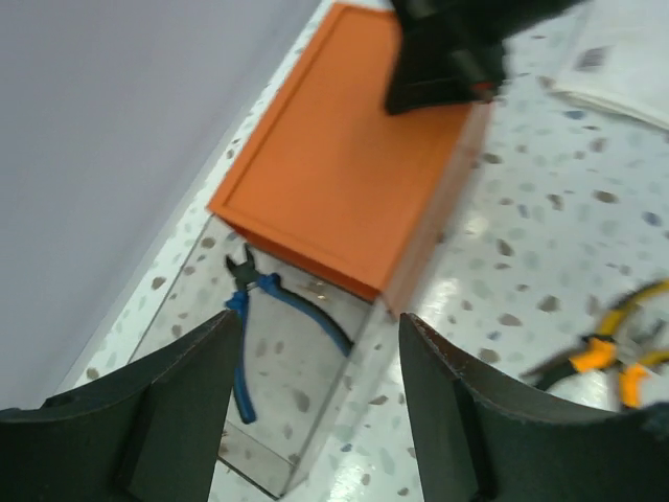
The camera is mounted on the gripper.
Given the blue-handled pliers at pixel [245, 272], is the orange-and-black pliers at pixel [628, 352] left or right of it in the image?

Right.

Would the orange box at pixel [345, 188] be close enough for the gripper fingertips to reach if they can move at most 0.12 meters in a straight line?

No.

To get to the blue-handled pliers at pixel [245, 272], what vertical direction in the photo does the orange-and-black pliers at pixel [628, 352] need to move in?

Up.

